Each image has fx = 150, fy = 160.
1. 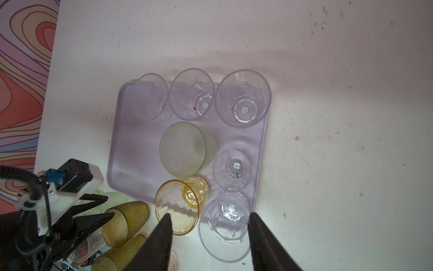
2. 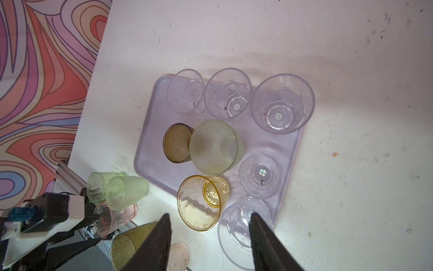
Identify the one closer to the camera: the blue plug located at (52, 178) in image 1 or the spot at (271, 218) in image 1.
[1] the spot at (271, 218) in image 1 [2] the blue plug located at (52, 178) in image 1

2

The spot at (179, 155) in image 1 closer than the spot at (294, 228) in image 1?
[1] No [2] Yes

2

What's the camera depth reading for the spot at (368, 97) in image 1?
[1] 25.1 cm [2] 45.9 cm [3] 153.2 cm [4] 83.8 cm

1

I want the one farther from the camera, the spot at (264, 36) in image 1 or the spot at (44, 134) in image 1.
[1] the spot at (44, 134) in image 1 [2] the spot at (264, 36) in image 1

1

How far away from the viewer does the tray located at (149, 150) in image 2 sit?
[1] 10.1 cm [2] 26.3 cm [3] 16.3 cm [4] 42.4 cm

4

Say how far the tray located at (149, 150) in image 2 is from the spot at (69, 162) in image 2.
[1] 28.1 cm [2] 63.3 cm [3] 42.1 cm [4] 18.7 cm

3

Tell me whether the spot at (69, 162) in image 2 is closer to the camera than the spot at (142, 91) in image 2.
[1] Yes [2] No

2

